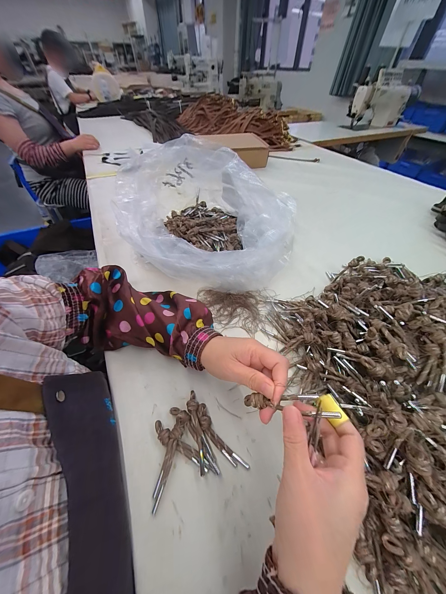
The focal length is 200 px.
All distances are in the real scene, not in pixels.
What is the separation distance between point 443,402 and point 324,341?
0.144m

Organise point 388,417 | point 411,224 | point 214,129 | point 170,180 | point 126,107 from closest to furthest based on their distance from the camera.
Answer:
point 388,417, point 170,180, point 411,224, point 214,129, point 126,107

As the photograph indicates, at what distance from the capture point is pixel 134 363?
1.078 feet

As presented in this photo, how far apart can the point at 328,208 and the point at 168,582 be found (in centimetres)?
88.4

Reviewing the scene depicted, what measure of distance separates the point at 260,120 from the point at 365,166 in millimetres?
637

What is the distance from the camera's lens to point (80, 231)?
3.898 feet

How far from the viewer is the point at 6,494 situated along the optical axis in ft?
0.509

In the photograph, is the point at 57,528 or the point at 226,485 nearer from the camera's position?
the point at 57,528

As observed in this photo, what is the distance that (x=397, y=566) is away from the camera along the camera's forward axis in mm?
189

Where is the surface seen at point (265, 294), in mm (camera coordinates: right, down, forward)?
(91, -5, 430)

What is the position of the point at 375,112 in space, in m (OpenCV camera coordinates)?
(1.154, -1.400, 1.534)

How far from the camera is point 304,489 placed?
0.152 m

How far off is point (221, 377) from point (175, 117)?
2.109 m

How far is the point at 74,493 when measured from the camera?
168 mm

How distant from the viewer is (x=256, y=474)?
0.244 meters

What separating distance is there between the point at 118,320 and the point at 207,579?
0.963 feet

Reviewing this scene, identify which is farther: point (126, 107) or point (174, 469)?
point (126, 107)

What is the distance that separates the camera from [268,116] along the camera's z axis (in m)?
1.150

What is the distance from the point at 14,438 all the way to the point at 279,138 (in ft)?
5.040

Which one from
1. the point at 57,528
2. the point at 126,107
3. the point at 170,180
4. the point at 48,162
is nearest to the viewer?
the point at 57,528

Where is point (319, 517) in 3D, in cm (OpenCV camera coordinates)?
(6.8, 15.5, 14.2)

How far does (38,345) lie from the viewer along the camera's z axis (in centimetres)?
22.6
